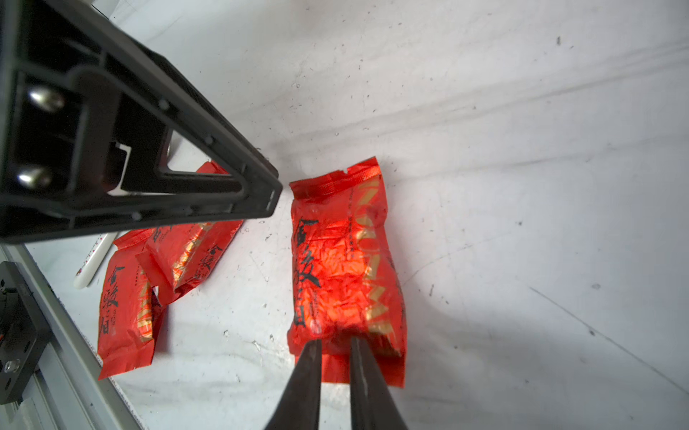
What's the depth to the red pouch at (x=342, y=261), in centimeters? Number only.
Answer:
10.3
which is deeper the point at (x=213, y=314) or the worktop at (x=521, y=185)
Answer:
point at (x=213, y=314)
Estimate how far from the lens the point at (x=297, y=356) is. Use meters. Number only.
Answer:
0.107
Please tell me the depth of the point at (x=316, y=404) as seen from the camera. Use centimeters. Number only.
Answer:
8.1
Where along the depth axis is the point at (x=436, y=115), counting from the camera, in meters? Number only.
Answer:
0.136
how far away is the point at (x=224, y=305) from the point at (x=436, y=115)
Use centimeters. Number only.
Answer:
17.3
